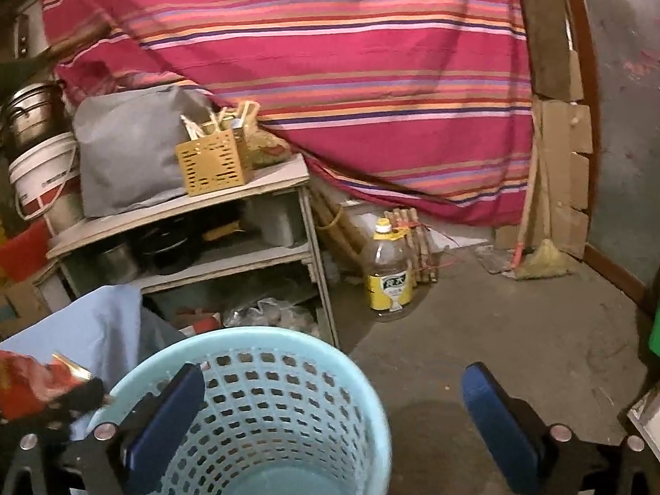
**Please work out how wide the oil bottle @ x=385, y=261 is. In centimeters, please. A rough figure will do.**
15 centimeters

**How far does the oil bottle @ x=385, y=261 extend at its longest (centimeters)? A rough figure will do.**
34 centimeters

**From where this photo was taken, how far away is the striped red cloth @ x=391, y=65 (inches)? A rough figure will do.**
33 inches

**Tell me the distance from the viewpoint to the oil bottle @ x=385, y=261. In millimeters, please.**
973 millimeters

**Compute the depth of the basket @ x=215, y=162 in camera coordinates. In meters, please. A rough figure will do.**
0.64 meters

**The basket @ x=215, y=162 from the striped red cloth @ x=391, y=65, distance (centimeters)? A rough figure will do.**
66 centimeters

